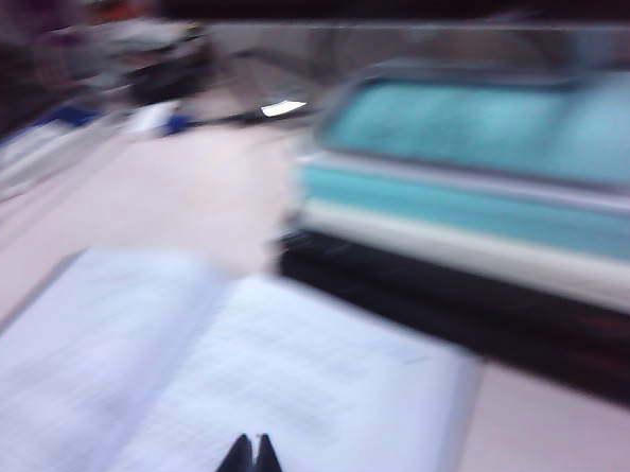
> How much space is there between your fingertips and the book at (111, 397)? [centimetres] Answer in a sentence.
I estimate 28.9 cm.
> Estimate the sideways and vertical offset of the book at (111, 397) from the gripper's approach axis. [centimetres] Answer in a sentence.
You'd move 13.1 cm left and 18.7 cm down.
